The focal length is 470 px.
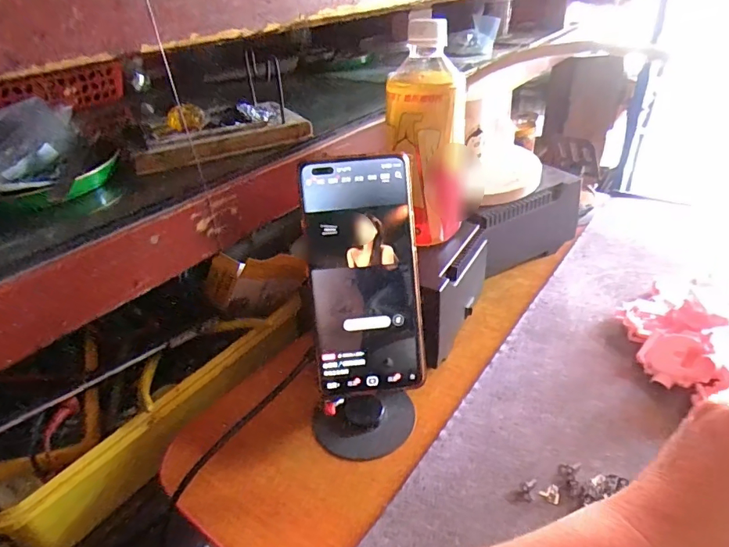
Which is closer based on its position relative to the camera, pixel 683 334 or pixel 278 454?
pixel 278 454

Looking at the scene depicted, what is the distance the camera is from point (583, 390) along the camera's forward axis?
386mm

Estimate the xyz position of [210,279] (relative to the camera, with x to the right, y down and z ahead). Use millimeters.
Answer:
(-150, 6, 453)

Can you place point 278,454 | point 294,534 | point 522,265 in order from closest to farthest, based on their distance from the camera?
point 294,534, point 278,454, point 522,265

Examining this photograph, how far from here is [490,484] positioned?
320mm

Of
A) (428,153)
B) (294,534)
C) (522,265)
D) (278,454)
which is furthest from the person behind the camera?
(522,265)

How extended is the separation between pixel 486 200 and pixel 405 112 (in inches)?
6.25

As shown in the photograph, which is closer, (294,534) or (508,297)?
(294,534)

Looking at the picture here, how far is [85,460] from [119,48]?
0.291 meters

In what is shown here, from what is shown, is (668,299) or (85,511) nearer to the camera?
(85,511)

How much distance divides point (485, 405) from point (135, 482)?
301 millimetres

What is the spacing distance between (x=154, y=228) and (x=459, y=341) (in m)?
0.285

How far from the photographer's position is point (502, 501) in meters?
0.311

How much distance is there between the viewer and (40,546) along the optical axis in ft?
1.123

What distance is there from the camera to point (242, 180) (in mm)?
372

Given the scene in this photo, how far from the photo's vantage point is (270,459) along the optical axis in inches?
13.73

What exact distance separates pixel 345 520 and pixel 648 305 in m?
0.343

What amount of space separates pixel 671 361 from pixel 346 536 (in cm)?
29.3

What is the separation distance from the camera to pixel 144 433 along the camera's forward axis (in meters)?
0.382

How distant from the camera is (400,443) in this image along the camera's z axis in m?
0.363

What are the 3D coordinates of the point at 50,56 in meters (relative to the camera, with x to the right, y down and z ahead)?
(-0.182, -0.126, 0.271)

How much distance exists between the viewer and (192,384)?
0.416m

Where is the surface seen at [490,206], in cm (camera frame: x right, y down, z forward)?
(13.4, -7.1, 49.8)
